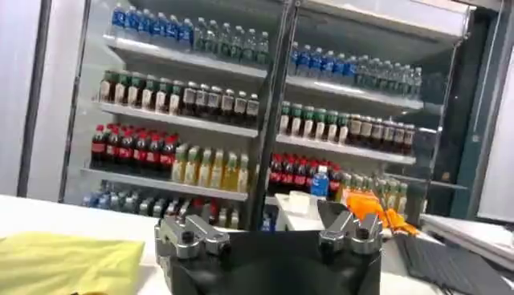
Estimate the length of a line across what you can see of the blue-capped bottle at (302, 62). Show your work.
Physical size: about 17.3 cm
Opposite edges: (301, 75), (305, 45)
Size in pixels = sqrt((305 - 301)^2 + (75 - 45)^2) = 30 px
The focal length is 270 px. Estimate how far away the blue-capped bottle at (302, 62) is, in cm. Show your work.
Depth = focal length * physical size / size in pixels = 270 * 17.3 / 30 = 155.7 cm
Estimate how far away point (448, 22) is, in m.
1.443
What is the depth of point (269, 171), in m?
1.380
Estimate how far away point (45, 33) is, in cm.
185.1
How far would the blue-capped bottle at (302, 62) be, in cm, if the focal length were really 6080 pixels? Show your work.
Depth = focal length * physical size / size in pixels = 6080 * 17.3 / 30 = 3506.1 cm
